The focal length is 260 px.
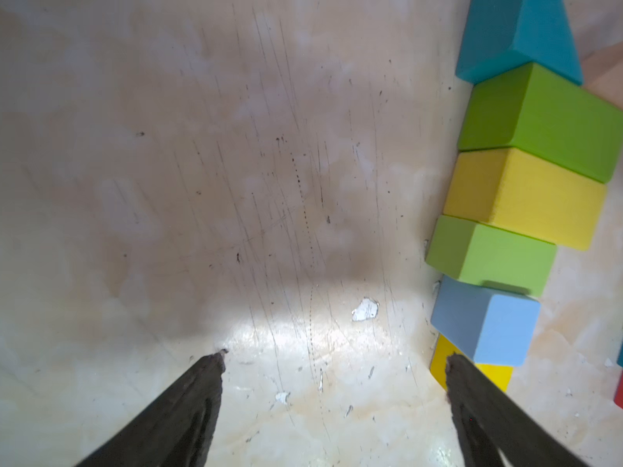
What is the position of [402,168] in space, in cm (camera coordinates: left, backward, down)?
(-4.2, -11.6, -2.8)

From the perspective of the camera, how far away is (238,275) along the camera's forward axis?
11.1 cm

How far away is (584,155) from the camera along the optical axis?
102mm

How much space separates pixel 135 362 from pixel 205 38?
4.63 inches

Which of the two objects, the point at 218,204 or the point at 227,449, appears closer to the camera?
the point at 218,204

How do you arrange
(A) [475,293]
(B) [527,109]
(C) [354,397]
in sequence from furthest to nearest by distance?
(C) [354,397] → (A) [475,293] → (B) [527,109]

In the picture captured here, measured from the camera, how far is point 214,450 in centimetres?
12.5

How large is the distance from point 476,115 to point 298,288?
4.25 inches

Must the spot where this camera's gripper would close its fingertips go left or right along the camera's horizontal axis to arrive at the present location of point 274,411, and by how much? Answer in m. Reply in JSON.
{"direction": "left", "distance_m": 0.024}

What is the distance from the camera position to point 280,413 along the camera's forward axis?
12.8 cm

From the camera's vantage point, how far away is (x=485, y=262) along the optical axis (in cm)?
10.7

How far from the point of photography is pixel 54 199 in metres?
0.09

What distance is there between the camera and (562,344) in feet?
0.53

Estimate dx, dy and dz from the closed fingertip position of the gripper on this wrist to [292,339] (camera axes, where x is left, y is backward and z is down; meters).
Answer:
(0.015, -0.025, -0.002)

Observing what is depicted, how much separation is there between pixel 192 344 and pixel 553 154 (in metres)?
0.17

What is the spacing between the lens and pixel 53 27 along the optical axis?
0.276 ft

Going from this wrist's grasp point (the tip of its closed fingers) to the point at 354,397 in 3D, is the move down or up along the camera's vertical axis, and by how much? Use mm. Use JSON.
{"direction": "down", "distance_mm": 32}

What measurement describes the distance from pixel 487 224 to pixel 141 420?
12.9 cm

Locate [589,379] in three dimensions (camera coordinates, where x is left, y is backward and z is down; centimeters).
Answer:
(-19.6, -17.5, 9.7)

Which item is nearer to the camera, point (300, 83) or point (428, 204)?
point (300, 83)

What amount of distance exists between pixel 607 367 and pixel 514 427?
0.21 m

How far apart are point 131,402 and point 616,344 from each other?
0.30 meters

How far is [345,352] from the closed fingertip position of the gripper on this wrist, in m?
0.04

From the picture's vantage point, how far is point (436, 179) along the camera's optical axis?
121 mm

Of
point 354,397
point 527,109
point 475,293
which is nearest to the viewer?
point 527,109

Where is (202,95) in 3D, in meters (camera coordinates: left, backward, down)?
(0.039, -0.095, -0.047)

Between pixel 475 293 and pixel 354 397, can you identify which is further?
pixel 354 397
